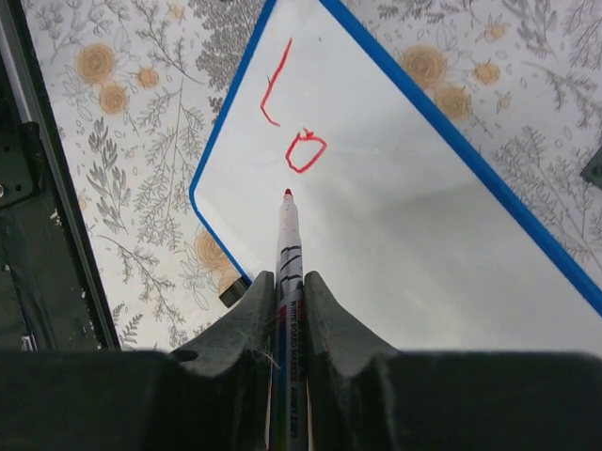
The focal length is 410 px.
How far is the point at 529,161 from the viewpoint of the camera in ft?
1.12

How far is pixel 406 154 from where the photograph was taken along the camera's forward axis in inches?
7.18

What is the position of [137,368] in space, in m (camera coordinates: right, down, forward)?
(-0.013, 0.012, 0.033)

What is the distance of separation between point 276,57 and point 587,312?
0.18 meters

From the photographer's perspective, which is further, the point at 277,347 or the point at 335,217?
the point at 335,217

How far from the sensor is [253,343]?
82 mm

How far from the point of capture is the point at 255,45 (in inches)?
8.27

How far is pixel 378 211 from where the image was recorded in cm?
20.9

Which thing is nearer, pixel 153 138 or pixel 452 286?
pixel 452 286

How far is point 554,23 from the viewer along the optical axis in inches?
13.79

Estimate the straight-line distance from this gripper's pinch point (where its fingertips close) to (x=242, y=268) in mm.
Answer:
184

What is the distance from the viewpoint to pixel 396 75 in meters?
0.17

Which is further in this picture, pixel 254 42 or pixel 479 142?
pixel 479 142

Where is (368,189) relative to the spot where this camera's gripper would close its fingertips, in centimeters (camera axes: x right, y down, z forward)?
(3.8, -3.8, 5.7)

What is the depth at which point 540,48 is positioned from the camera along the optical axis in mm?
350

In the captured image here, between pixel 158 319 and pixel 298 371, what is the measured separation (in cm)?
28.1

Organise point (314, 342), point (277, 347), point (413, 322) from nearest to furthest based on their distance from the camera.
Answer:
point (314, 342) < point (277, 347) < point (413, 322)

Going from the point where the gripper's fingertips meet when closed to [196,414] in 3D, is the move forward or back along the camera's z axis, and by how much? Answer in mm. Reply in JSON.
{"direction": "back", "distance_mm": 105}

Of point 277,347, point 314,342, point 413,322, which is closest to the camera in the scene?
point 314,342

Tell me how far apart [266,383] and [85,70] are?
39.5 centimetres

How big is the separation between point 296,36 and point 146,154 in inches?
9.06

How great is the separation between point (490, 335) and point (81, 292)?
13.31 inches

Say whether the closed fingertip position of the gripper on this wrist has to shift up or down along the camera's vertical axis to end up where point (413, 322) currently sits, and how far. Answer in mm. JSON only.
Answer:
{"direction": "down", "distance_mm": 35}

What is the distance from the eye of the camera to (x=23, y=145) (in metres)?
0.38

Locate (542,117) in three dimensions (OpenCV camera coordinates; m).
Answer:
(0.202, -0.090, 0.345)

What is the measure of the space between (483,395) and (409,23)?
1.279 feet

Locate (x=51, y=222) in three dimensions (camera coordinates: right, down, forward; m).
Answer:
(-0.234, -0.003, 0.374)
